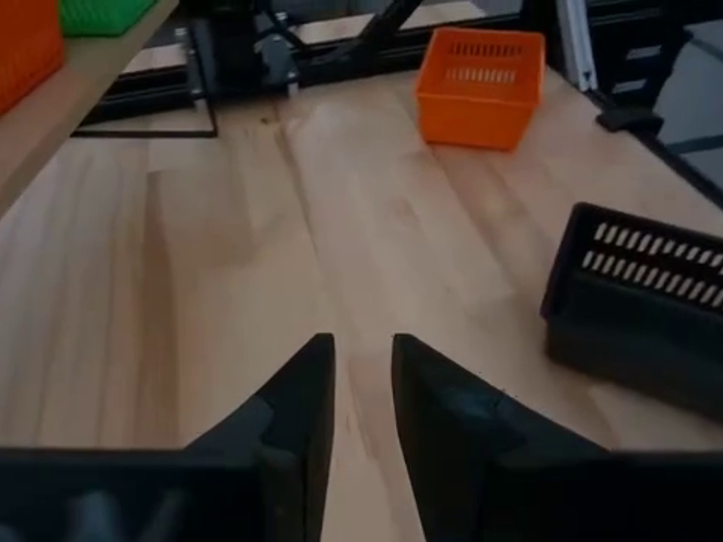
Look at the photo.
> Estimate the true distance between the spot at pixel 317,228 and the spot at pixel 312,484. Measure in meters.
about 0.357 m
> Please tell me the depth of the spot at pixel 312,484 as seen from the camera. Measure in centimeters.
about 6.5 cm
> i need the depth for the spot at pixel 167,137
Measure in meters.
about 0.511 m
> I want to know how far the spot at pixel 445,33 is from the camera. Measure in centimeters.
about 53.8 cm
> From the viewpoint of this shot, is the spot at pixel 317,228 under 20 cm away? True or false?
false
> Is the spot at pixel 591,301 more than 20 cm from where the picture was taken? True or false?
true
